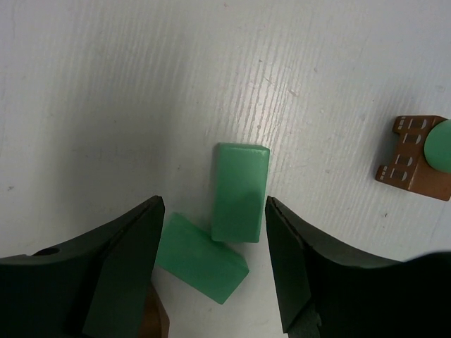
forward reach from the jaw tips to the green cylinder at (437, 144): 2 cm
the green rectangular block at (242, 172) ahead of fingertips along the approach axis: 2 cm
the brown block at (409, 172) side relative to gripper (left/right): right
the green rectangular block at (242, 172) lateral side relative to the gripper: right
end effector lateral offset to the green cylinder at (437, 144): right by 12 cm
